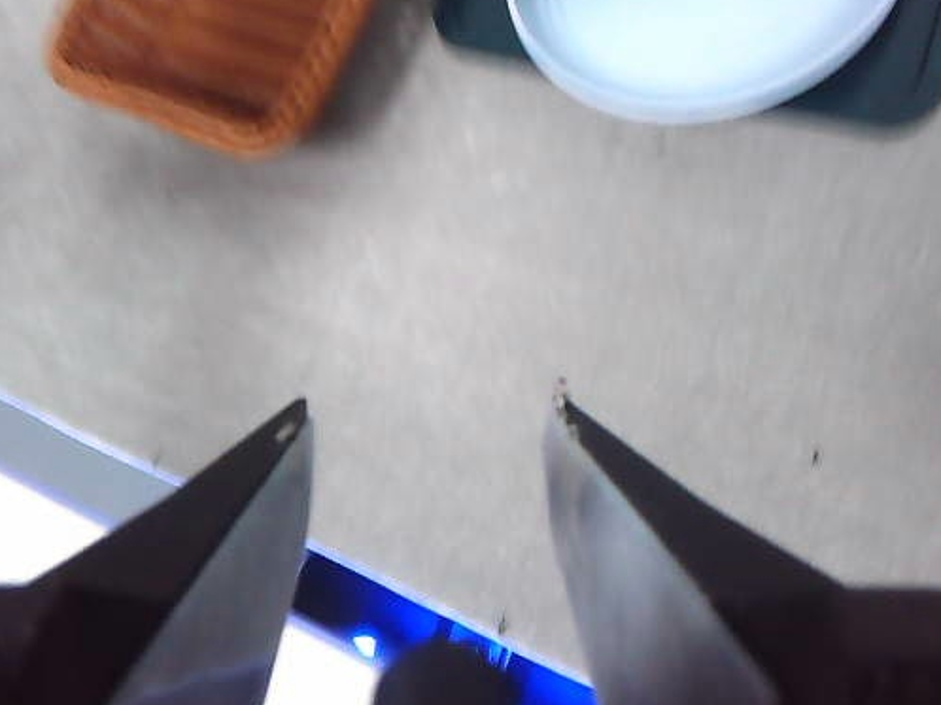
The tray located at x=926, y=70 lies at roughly 40 cm from the camera.
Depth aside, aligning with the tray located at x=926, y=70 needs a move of 23 cm to the right and 1 cm up.
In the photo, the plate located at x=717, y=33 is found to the right of the gripper.
